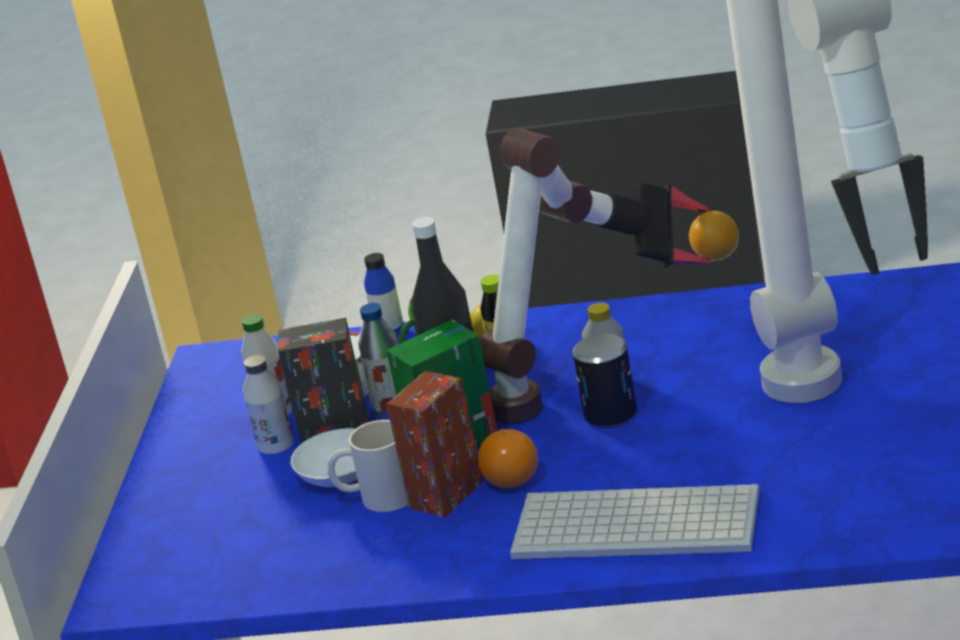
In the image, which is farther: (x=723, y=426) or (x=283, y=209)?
(x=283, y=209)

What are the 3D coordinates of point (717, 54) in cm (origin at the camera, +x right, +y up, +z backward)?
(63.7, 71.3, -604.3)

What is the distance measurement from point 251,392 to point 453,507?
356mm

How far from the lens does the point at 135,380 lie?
3353mm

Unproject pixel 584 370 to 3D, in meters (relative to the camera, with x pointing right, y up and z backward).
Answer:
(0.140, -0.068, -3.017)

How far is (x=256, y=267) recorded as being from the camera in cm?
490.8

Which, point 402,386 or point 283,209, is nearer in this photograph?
point 402,386

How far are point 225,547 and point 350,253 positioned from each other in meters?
2.45

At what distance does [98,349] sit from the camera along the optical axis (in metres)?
3.20

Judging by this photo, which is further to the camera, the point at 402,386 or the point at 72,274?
the point at 72,274

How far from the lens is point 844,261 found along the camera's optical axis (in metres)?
4.92

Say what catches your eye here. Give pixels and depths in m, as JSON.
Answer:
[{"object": "mug", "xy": [373, 467], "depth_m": 2.935}, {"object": "box", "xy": [434, 443], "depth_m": 2.883}]

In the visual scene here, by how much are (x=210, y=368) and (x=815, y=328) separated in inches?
37.24

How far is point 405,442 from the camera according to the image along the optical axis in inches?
114.22

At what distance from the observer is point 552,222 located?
473.2 centimetres

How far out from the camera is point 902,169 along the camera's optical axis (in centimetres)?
258.6

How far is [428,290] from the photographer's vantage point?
303.6 cm

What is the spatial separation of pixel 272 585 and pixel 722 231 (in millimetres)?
881
